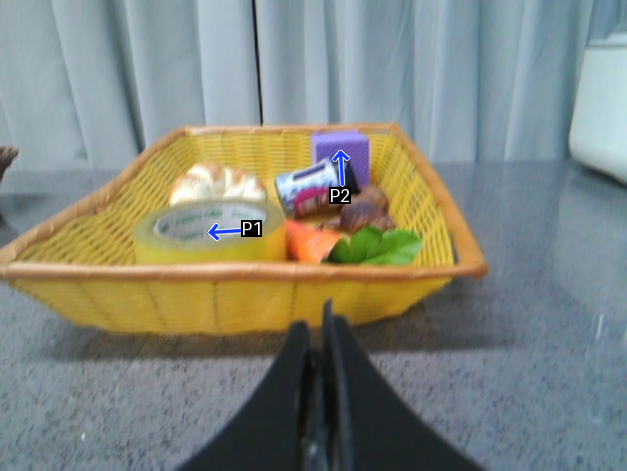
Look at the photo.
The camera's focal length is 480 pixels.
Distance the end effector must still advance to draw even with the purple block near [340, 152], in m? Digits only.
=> 0.419
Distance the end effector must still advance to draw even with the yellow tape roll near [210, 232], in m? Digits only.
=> 0.273
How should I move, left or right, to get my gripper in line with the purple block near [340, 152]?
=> right
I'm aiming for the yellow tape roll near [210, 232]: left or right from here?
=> left
